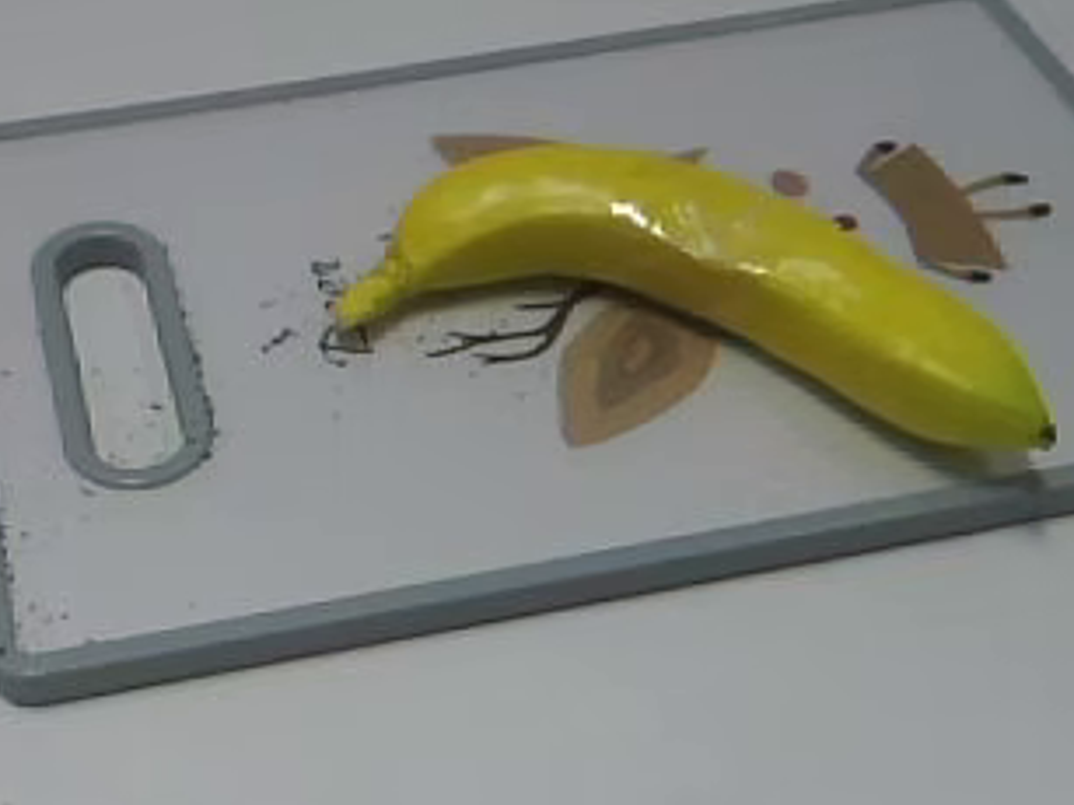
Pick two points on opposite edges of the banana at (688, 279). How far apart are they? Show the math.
Actual size ≈ 16.0 cm
Endpoints: (400, 221), (1021, 347)
Apparent size = √((1021 − 400)² + (347 − 221)²) = 634 px
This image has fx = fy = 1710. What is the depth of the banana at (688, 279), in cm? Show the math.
Depth = focal length × actual size ÷ apparent size = 1710 × 16.0 ÷ 634 = 43.2 cm
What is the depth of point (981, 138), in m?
0.511
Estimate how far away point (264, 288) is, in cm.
48.0
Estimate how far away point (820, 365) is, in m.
0.434
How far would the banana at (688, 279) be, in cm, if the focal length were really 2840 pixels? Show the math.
Depth = focal length × actual size ÷ apparent size = 2840 × 16.0 ÷ 634 = 71.7 cm
